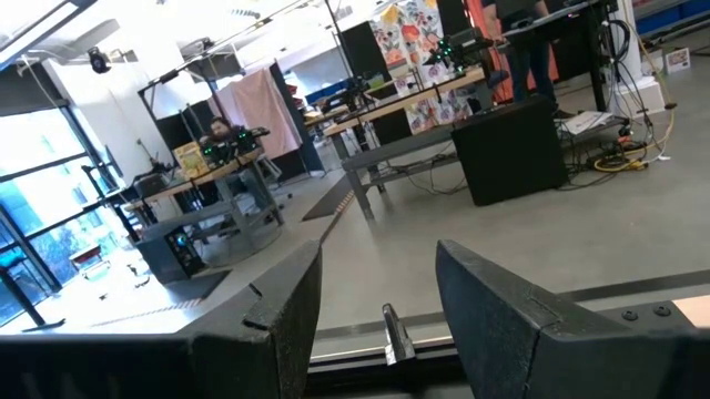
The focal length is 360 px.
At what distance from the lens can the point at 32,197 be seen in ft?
14.213

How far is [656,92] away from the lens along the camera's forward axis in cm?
273.9

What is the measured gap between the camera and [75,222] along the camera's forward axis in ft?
14.982

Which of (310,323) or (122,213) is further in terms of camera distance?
(122,213)

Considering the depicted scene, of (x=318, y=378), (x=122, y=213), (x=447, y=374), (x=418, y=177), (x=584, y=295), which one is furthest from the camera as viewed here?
(x=122, y=213)

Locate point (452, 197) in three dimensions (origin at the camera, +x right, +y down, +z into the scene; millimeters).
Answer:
(787, -14, 2900)

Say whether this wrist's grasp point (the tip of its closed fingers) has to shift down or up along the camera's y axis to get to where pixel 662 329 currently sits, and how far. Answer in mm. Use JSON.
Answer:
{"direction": "down", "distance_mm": 69}

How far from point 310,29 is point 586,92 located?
3.743 meters

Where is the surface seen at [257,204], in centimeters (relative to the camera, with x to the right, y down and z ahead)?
(-105.4, 5.3, 394.0)

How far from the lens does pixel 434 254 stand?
221.8 cm

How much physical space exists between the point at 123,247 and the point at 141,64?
2.523m

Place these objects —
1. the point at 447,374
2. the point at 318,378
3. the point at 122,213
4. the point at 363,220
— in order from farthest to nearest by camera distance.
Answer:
the point at 122,213 → the point at 363,220 → the point at 318,378 → the point at 447,374

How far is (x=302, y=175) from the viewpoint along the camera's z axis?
19.689ft

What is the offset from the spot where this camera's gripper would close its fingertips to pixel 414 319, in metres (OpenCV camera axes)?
(0.277, 0.558, 1.613)

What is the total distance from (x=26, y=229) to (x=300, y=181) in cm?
346.7

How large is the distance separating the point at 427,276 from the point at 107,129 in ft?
16.349

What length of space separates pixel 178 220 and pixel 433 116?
9.742ft

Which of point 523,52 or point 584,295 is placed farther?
point 523,52

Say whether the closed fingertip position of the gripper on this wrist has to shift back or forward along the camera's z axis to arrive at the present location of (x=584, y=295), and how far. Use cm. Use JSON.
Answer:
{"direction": "forward", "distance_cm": 135.6}

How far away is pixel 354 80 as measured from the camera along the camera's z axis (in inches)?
122.22

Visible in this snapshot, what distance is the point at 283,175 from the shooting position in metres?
5.975

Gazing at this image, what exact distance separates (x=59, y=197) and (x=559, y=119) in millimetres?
5718

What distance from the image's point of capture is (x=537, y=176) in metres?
2.359

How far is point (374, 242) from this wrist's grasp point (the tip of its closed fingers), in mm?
2615

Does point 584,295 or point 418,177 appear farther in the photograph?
point 418,177

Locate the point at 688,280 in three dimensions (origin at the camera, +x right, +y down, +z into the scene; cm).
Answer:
(125.5, 30.6, 133.8)

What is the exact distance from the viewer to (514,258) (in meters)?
1.866
